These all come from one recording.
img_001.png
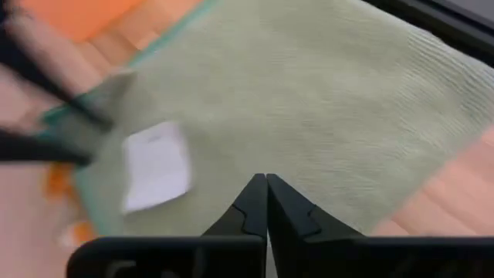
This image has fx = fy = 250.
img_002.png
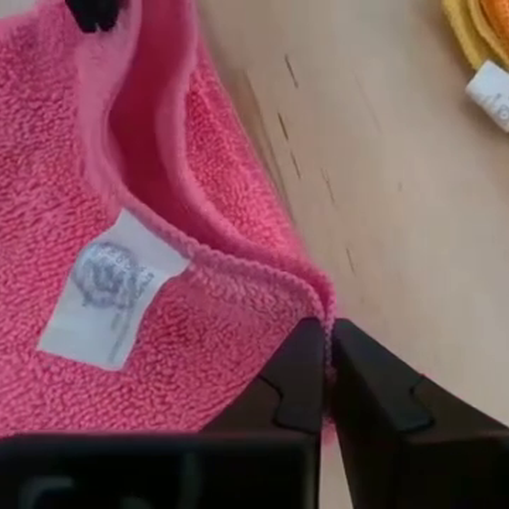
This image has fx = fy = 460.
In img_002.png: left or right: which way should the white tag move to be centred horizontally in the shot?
Right
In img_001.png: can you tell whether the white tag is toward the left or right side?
Left
